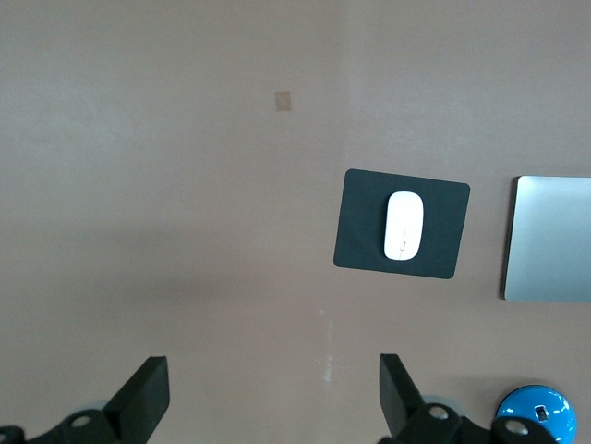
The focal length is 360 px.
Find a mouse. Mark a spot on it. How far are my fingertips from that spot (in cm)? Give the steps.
Where the fingertips would meet: pixel (275, 361), depth ~ 16.4 cm
Mouse: pixel (404, 203), depth ~ 57.5 cm
Ahead = object depth - fingertip depth = 57.5 - 16.4 = 41.1 cm
Right of the fingertips ~ 18.2 cm
Down from the fingertips ~ -9.8 cm
Total distance = sqrt(ahead**2 + right**2 + down**2) = sqrt(41.1**2 + 18.2**2 + (-9.8)**2) = 46.0 cm
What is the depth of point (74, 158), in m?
0.560
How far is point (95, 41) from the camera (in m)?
0.533
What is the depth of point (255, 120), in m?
0.556
